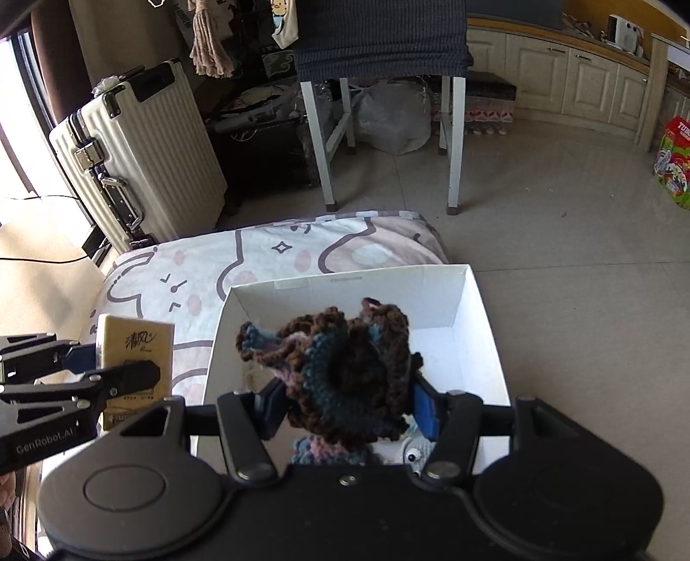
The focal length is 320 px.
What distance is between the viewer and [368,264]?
1.645 ft

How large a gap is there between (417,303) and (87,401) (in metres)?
0.34

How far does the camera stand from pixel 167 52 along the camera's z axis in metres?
0.73

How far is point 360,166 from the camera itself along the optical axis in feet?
3.37

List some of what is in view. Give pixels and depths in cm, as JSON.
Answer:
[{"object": "cream suitcase", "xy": [142, 164], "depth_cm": 49.8}, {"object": "box", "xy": [345, 276], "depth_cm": 33.4}]

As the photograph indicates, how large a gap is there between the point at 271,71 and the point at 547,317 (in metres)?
1.30

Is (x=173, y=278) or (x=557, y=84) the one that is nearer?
(x=173, y=278)

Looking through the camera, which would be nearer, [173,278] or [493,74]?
[173,278]

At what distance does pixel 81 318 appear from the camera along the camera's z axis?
528 millimetres

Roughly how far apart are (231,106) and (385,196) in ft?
2.19

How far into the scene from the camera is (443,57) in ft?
1.61

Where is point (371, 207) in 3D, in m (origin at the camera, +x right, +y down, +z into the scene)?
(0.053, -0.255, 0.872)

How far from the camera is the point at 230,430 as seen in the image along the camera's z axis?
6.9cm

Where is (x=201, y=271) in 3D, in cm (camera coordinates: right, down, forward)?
(-27.6, -5.1, 53.8)

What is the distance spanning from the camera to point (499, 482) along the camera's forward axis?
0.161 ft

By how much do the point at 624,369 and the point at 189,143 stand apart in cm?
114.0

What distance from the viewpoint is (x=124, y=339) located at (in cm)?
15.8

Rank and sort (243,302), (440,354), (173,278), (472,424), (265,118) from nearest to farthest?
1. (472,424)
2. (243,302)
3. (440,354)
4. (173,278)
5. (265,118)
